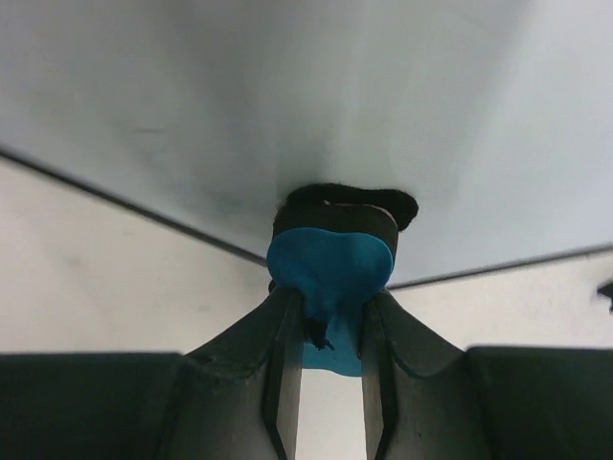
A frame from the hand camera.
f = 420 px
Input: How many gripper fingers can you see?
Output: Two
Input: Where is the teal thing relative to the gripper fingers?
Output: Between the fingertips
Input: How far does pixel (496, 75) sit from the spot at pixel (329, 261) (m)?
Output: 0.114 m
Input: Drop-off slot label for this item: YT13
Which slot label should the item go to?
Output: It should go to the slot labelled YT13.
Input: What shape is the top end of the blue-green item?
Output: Rounded
